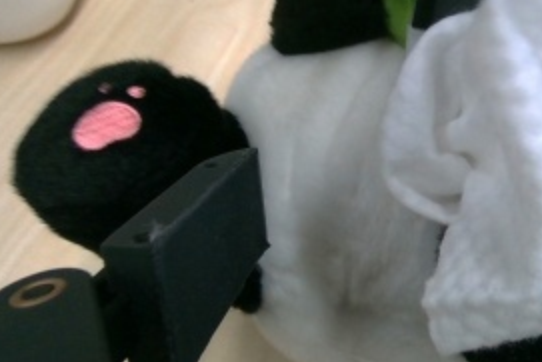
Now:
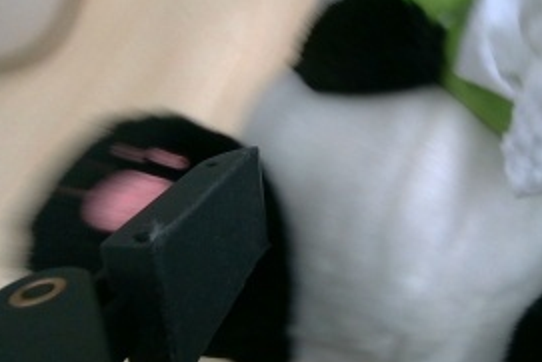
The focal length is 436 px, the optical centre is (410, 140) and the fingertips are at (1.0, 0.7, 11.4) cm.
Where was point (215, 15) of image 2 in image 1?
[217, 1]
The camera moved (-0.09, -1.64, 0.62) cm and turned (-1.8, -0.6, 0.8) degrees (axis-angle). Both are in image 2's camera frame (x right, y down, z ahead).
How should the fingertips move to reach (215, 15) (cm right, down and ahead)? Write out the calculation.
Match in image 1: (217, 1)
Lens distortion: small
With the camera's turn undone = (217, 1) rotated by (1.8, 0.6, -0.8) degrees = (218, -11)
Shift in y = -11 - 15 = -26 px
Pixels from centre = -11 - 140 = -151 px
Depth = (focal length * move down - pixels from centre * move ahead) / shift = (436 * (-1.64) - (-151) * 0.62) / (-26) = (-715.04 - (-93.62)) / (-26) = -621.42 / (-26) = 23.9 cm
Right of the camera = (x - centre x) * depth / focal length = (215 - 410) * 23.9 / 436 = -10.7 cm
Down from the camera = (y - centre y) * depth / focal length = (15 - 140) * 23.9 / 436 = -6.9 cm
From the fingertips = (right, down, depth) - fingertips = (-10.7, -6.9, 23.9) - (1.0, 0.7, 11.4) = (-11.7, -7.6, 12.5) cm
Would closing now pinch that exact spot? no
